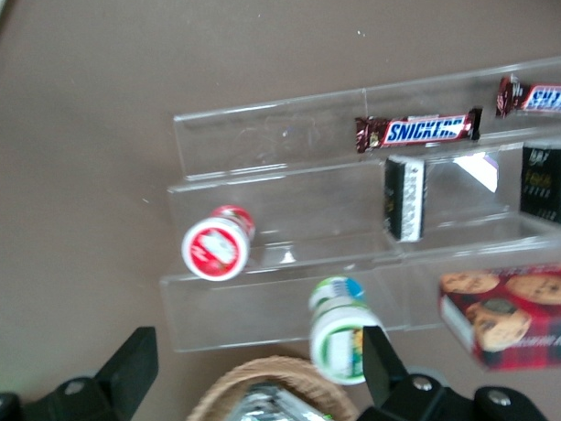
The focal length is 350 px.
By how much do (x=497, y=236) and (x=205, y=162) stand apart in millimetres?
346

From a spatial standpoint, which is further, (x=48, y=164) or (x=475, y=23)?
(x=48, y=164)

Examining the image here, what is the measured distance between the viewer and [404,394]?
0.091 metres

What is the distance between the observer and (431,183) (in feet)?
1.393

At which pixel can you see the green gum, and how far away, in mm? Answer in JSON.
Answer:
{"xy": [337, 330], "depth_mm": 253}

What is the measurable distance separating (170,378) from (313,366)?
21.7 centimetres

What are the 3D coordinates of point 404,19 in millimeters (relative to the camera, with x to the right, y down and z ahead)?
(150, -231, 420)

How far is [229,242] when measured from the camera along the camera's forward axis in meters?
0.305

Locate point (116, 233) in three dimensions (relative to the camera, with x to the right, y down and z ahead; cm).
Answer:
(-22.6, 3.2, 48.7)

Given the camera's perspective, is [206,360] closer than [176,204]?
No

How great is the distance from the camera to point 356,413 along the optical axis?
527 millimetres

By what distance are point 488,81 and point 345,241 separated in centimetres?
27.0

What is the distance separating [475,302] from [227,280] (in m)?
0.215

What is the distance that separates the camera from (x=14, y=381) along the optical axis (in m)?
0.540

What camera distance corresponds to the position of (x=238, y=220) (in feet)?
1.128

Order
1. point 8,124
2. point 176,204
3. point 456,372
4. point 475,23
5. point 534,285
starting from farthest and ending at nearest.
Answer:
point 456,372 > point 8,124 > point 475,23 > point 176,204 > point 534,285

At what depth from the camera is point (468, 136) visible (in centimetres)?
39.8

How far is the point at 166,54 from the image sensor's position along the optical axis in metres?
0.437
